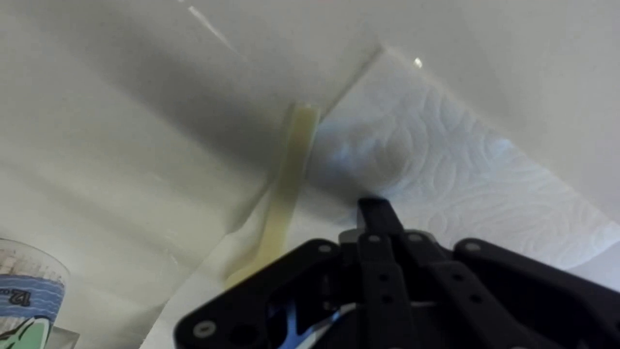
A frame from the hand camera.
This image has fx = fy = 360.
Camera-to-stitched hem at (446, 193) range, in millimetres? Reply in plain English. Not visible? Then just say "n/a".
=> n/a
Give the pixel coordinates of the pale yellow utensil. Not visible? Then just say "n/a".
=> (286, 194)
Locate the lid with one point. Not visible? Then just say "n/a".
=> n/a
